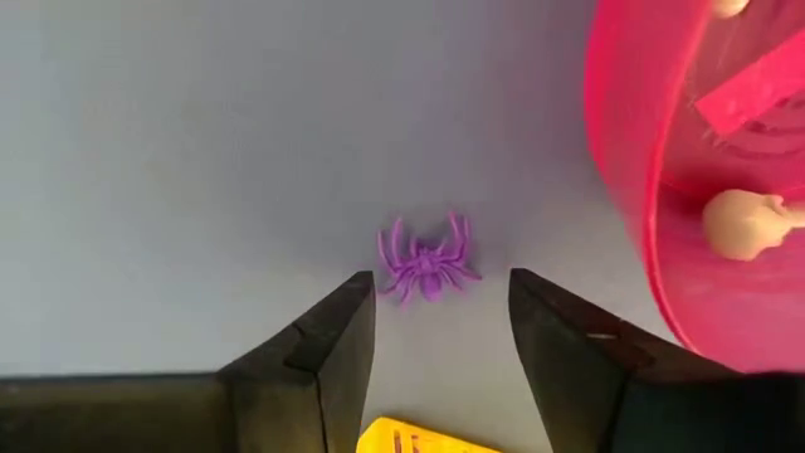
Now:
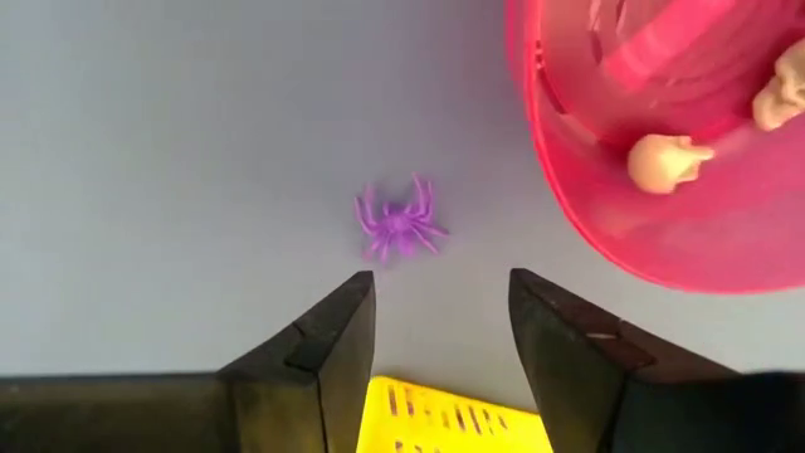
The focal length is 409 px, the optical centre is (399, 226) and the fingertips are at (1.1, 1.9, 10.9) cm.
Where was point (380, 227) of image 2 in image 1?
[404, 267]
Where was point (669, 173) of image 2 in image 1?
[754, 236]
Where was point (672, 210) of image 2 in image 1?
[748, 278]
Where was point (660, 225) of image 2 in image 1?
[734, 294]
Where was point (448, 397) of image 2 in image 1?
[457, 444]
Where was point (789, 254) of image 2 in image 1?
out of view
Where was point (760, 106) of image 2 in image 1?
out of view
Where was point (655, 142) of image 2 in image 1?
[741, 200]
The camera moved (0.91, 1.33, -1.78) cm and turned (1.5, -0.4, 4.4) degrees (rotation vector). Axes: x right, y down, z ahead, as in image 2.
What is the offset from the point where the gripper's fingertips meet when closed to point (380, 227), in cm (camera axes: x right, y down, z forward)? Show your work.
Match in image 1: (404, 267)
Lens distortion: small
Without the rotation = (404, 267) rotated by (-1.5, 0.4, -4.4) degrees = (410, 277)
Shift in y = 277 - 227 = 50 px
Pixels from centre = 277 - 226 = 51 px
Depth = (focal length · move down - pixels from centre · move ahead) / shift = (409 · 1.33 - 51 · (-1.78)) / 50 = (543.97 - (-90.78)) / 50 = 634.75 / 50 = 12.7 cm
Right of the camera = (x - centre x) · depth / focal length = (380 - 399) · 12.7 / 409 = -0.6 cm
Down from the camera = (y - centre y) · depth / focal length = (227 - 226) · 12.7 / 409 = 0.0 cm
Offset = (right, down, depth) - fingertips = (-0.6, 0.0, 12.7) - (1.1, 1.9, 10.9) = (-1.7, -1.9, 1.8) cm
Between the fingers? no
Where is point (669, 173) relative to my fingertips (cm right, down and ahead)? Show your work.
Match in image 1: (754, 236)
Lens distortion: small
Without the rotation = (754, 236) rotated by (-1.5, 0.4, -4.4) degrees = (759, 219)
Shift in x = 759 - 669 = 90 px
Pixels from centre = 759 - 399 = 360 px
Depth = (focal length · move right - pixels from centre · move ahead) / shift = (409 · 0.91 - 360 · (-1.78)) / 90 = (372.19 - (-640.8)) / 90 = 1012.99 / 90 = 11.3 cm
Right of the camera = (x - centre x) · depth / focal length = (669 - 399) · 11.3 / 409 = 7.5 cm
Down from the camera = (y - centre y) · depth / focal length = (173 - 226) · 11.3 / 409 = -1.5 cm
Offset = (right, down, depth) - fingertips = (7.5, -1.5, 11.3) - (1.1, 1.9, 10.9) = (6.4, -3.4, 0.4) cm
Between the fingers? no
